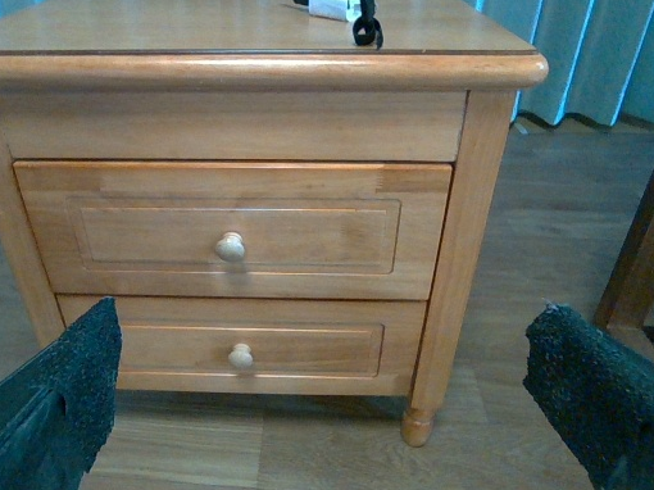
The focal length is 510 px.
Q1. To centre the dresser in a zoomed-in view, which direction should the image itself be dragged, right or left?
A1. Right

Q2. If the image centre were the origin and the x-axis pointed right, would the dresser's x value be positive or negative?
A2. Negative

